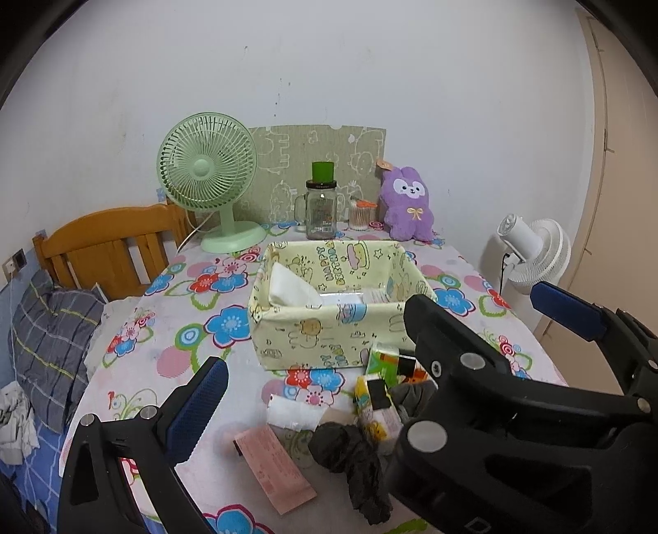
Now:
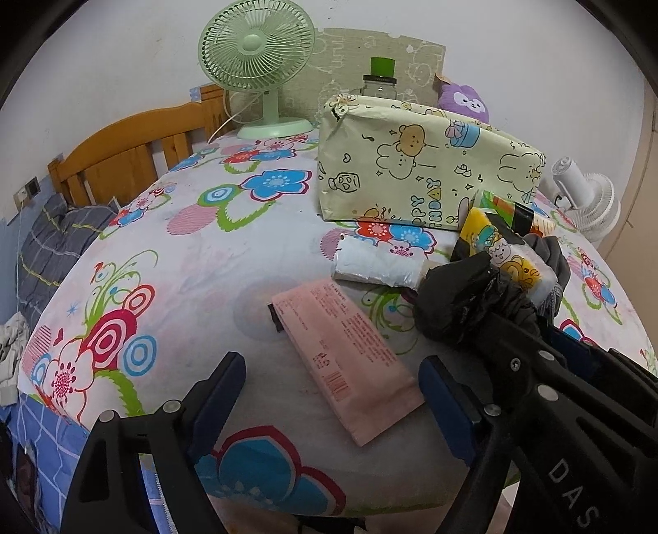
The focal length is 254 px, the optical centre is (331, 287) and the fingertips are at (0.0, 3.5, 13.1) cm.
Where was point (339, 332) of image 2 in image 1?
[270, 460]
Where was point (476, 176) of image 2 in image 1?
[370, 335]
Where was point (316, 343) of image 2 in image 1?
[258, 466]
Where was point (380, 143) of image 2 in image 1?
[289, 331]
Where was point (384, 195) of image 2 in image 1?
[300, 358]
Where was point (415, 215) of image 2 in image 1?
[326, 365]
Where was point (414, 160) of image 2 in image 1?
[316, 337]
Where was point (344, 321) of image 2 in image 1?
[273, 453]
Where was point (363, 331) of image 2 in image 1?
[283, 459]
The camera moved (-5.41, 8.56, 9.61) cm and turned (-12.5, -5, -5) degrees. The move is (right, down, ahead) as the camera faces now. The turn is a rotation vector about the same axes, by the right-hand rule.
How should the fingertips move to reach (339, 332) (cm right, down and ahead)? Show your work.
In image 1: (270, 460)
Lens distortion: too large to triangulate
Depth ~ 12.2 cm
Right of the camera = (x - centre x) * depth / focal length = (339 - 331) * 12.2 / 254 = 0.4 cm
Down from the camera = (y - centre y) * depth / focal length = (332 - 287) * 12.2 / 254 = 2.2 cm
From the fingertips = (right, down, depth) - fingertips = (0.4, 2.2, 12.2) - (0.0, 3.5, 13.1) = (0.4, -1.3, -0.9) cm
Between the fingers? maybe
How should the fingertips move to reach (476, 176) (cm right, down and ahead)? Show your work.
In image 1: (370, 335)
Lens distortion: too large to triangulate
Depth ~ 16.2 cm
Right of the camera ~ 11.5 cm
Down from the camera ~ -8.7 cm
From the fingertips = (right, down, depth) - fingertips = (11.5, -8.7, 16.2) - (0.0, 3.5, 13.1) = (11.5, -12.2, 3.1) cm
Between the fingers? no
